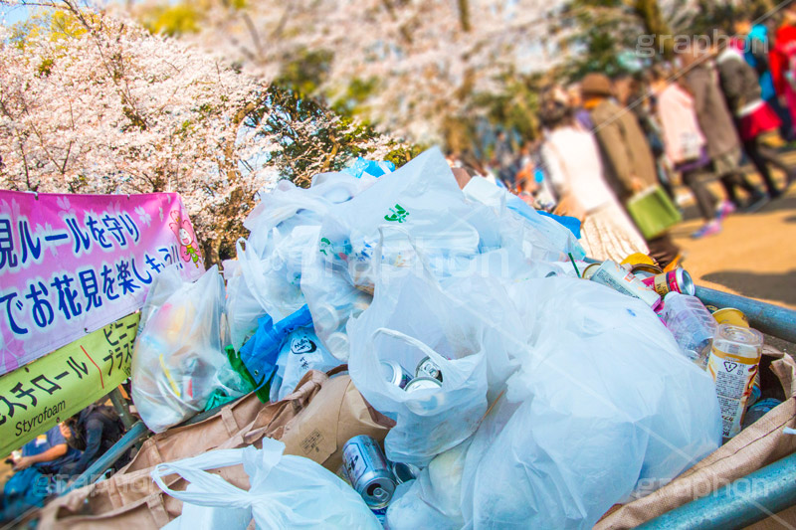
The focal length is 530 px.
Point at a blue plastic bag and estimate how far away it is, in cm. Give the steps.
Position in the image: (271, 342)
Opposite edges: (247, 369), (304, 304)
Size in the image = √((304 − 247)² + (369 − 304)²) = 86 px
Actual size ≈ 17.6 cm
Distance = focal length × actual size / size in the image = 530 × 17.6 / 86 = 108.5 cm
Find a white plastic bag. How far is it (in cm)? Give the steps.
Position in the image: (587, 411)
Opposite edges: (492, 526), (659, 321)
Size in the image = √((659 − 492)² + (526 − 321)²) = 264 px
Actual size ≈ 33.7 cm
Distance = focal length × actual size / size in the image = 530 × 33.7 / 264 = 67.7 cm
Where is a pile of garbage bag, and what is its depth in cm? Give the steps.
Position in the image: (431, 358)
Opposite edges: (147, 308), (724, 413)
Size in the image = √((724 − 147)² + (413 − 308)²) = 586 px
Actual size ≈ 86.2 cm
Distance = focal length × actual size / size in the image = 530 × 86.2 / 586 = 78.0 cm
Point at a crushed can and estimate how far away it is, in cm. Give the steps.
Position in the image: (368, 471)
Opposite edges: (354, 437), (385, 507)
Size in the image = √((385 − 354)² + (507 − 437)²) = 77 px
Actual size ≈ 11.3 cm
Distance = focal length × actual size / size in the image = 530 × 11.3 / 77 = 77.8 cm
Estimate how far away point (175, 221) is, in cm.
131.0
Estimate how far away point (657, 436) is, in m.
0.664
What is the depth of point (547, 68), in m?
0.428
